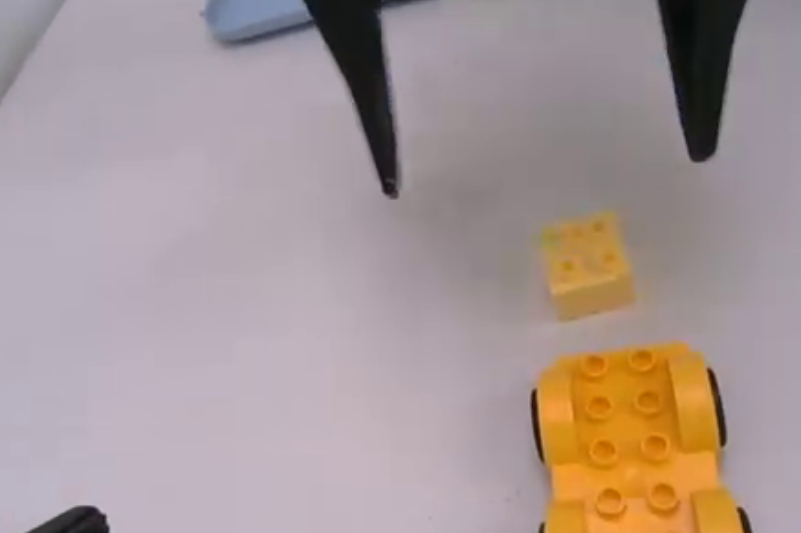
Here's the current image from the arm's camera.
What gripper opening do I need for the pale yellow studded block at [589, 268]? A rough figure will do.
About 32 millimetres.
